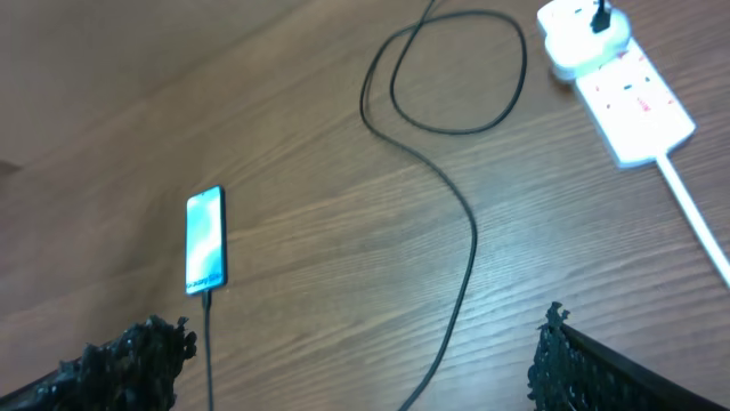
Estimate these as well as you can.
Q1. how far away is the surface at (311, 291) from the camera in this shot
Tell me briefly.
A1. It's roughly 46.4 cm from the lens.

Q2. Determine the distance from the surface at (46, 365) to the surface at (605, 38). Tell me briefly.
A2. About 94.8 cm, straight-line.

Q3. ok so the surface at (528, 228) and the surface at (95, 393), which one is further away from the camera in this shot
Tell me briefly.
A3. The surface at (528, 228) is farther.

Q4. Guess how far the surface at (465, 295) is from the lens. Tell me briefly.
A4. Its depth is about 38.5 cm.

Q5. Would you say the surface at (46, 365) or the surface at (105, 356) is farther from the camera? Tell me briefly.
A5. The farther one is the surface at (46, 365).

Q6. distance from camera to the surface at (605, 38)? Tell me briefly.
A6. It's 34.5 cm away.

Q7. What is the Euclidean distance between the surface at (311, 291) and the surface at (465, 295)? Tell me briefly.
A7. Straight line: 18.9 cm.

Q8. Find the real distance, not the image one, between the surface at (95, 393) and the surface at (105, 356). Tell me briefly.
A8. Roughly 0.7 cm.

